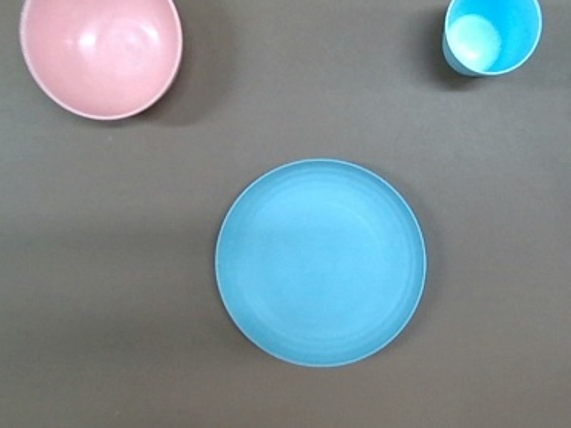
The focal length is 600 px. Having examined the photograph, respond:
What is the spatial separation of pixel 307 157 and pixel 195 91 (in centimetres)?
12.0

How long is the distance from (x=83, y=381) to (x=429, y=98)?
44.3cm

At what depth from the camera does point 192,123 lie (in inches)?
22.93

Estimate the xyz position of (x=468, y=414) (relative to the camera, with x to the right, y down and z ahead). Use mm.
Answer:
(187, 206, 576)

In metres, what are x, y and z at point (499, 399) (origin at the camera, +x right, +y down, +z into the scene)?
(0.218, 0.189, 0.571)

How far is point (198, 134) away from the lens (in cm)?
58.3

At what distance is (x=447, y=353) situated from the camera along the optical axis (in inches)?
22.59

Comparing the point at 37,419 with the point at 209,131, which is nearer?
the point at 209,131

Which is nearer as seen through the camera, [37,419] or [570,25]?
[570,25]

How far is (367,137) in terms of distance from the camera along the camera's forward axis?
56.6 centimetres

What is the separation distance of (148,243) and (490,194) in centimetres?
33.5

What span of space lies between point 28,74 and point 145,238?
0.603ft

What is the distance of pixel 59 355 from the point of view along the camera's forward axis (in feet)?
2.021

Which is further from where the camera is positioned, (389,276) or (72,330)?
(72,330)

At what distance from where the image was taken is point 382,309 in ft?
1.876

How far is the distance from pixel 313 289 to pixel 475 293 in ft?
0.522

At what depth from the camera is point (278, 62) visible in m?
0.568

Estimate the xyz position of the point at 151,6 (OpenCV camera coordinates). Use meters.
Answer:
(-0.115, -0.180, 0.553)

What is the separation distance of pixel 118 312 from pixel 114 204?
0.350 ft

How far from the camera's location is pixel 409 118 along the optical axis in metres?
0.560

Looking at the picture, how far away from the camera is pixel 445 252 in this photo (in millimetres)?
566
